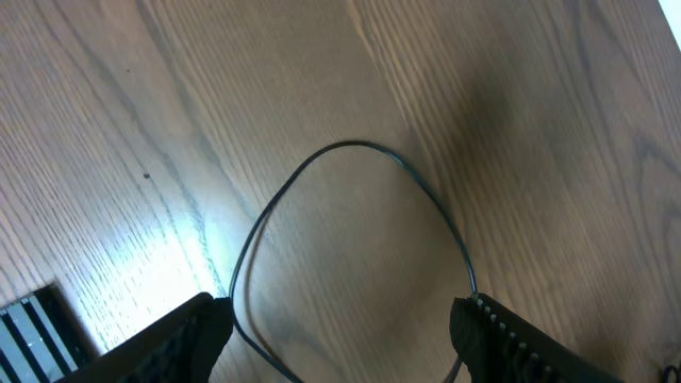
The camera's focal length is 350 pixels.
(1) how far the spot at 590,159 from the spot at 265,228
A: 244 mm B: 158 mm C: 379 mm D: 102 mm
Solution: C: 379 mm
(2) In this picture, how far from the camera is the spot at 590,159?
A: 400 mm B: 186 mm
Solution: A: 400 mm
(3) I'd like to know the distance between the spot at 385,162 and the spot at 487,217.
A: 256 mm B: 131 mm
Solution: B: 131 mm
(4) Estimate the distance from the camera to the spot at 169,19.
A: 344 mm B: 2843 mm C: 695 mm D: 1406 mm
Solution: A: 344 mm
